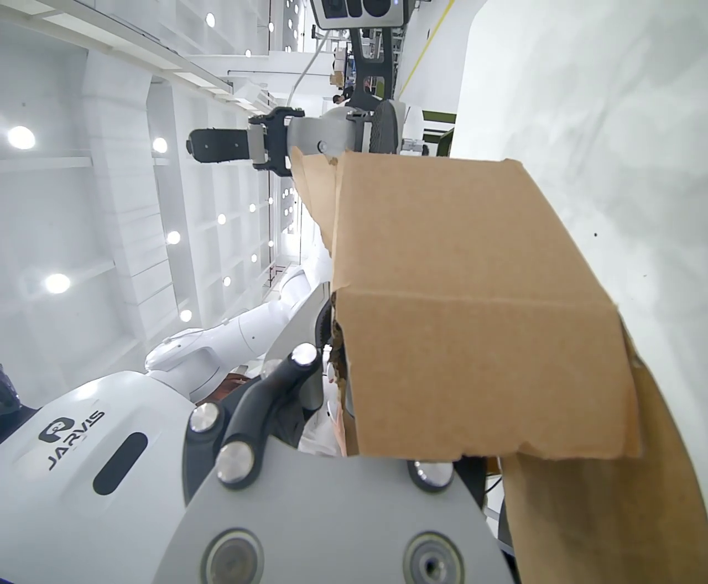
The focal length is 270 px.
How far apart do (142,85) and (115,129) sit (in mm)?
834

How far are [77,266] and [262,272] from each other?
12.641ft

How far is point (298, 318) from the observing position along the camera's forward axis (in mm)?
102

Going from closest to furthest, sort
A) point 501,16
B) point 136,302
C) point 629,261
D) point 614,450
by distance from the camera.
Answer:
point 614,450 < point 629,261 < point 501,16 < point 136,302

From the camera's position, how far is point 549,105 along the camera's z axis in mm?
268

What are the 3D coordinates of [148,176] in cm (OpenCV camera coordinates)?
(-325.1, -167.4, 399.3)

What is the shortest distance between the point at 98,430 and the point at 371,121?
15.98 inches

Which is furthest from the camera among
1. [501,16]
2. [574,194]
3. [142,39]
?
[142,39]

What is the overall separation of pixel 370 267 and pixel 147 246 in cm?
525.0

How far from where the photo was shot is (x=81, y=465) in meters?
0.231

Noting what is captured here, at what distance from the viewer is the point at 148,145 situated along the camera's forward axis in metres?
3.923

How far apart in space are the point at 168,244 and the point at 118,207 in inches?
41.05

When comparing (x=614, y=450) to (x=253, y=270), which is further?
(x=253, y=270)

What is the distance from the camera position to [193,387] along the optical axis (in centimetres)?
47.2

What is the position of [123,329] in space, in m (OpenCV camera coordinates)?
(-3.746, 0.797, 4.077)

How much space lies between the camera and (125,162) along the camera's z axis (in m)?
3.654

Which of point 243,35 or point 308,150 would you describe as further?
point 243,35

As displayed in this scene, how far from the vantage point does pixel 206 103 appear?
463.9 cm

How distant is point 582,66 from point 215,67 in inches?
227.28

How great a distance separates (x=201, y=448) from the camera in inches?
2.52

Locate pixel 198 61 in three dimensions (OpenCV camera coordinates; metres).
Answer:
(-2.529, -3.602, 4.007)

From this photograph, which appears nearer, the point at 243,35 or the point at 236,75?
the point at 236,75

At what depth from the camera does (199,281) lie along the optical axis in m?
5.036
